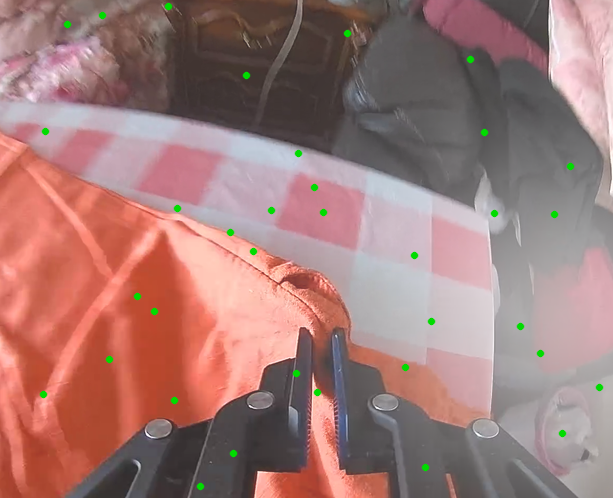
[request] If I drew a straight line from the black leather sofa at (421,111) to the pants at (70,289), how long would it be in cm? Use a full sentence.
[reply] The black leather sofa at (421,111) and the pants at (70,289) are 39.6 centimeters apart.
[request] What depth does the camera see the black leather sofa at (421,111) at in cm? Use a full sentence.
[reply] The distance from the camera to the black leather sofa at (421,111) is 35.6 centimeters.
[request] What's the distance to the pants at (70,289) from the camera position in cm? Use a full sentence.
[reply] Measured from the camera, the pants at (70,289) are 15.7 centimeters away.
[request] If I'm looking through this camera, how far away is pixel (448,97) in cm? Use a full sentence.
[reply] The estimated depth of pixel (448,97) from the camera is 37.0 centimeters.
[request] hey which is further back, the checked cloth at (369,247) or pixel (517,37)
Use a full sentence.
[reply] From the camera's viewpoint, the farther of the checked cloth at (369,247) and pixel (517,37) is pixel (517,37).
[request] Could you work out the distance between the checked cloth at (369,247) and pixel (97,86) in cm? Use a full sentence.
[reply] The actual distance between the checked cloth at (369,247) and pixel (97,86) is close to 72.9 centimeters.
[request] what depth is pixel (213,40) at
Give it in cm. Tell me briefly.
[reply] The camera is separated from pixel (213,40) by 69.0 centimeters.
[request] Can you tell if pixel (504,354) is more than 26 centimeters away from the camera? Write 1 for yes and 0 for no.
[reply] 1
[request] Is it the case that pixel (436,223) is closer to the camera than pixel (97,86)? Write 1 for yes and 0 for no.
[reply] 1
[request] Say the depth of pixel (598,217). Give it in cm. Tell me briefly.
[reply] Pixel (598,217) is at a depth of 34.1 centimeters.
